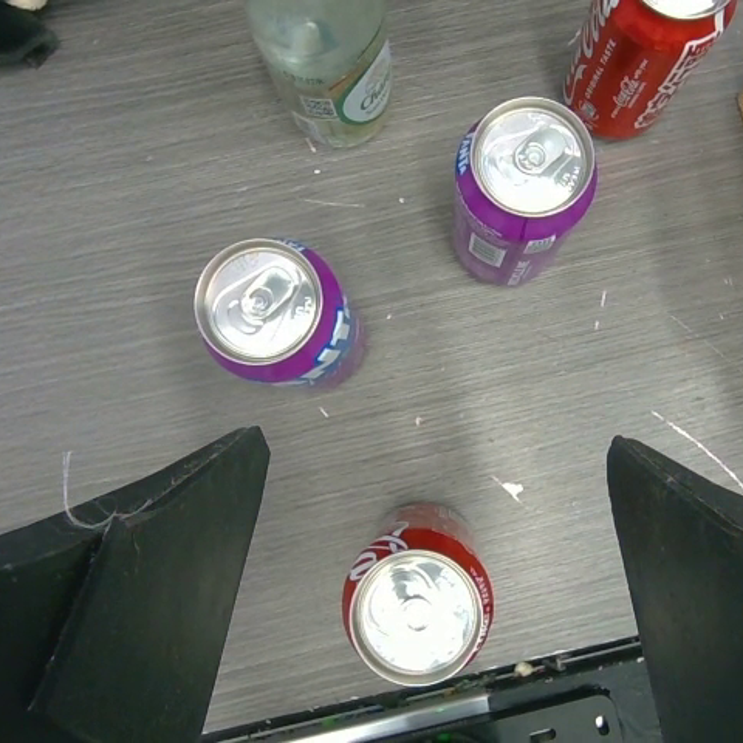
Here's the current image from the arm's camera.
Q1. Hey, how wide's the purple can @ (x=525, y=166) (centimetres)?
A1. 6.0 centimetres

Q2. Camera-to-red can @ (x=638, y=50) range (centimetres)?
A2. 29.1 centimetres

